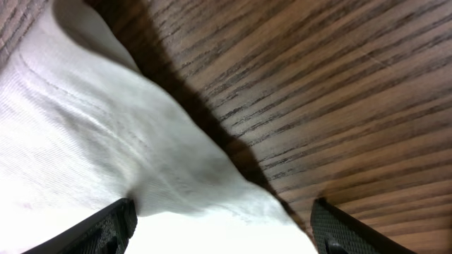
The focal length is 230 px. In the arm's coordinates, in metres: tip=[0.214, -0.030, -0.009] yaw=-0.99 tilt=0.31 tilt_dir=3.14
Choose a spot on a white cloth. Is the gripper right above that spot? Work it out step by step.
White cloth: pixel (102, 142)
Where the gripper would land: (223, 210)
Offset right in the image ≈ -0.040 m
Offset up in the image ≈ 0.034 m
Image right, in the arm's axes = (cos(yaw), sin(yaw)) = (cos(-0.99), sin(-0.99)) = (0.549, -0.836)
Image up, in the arm's axes = (-sin(yaw), cos(yaw)) = (0.836, 0.549)
Move = offset right × image right + offset up × image up = -0.040 × (0.549, -0.836) + 0.034 × (0.836, 0.549) = (0.006, 0.052) m
Goal = tip + move = (0.214, -0.030) + (0.006, 0.052) = (0.220, 0.022) m
Length of the move = √(0.006² + 0.052²) = 0.052 m
Lined up (within 0.02 m)? 0.052 ≥ 0.02, so no
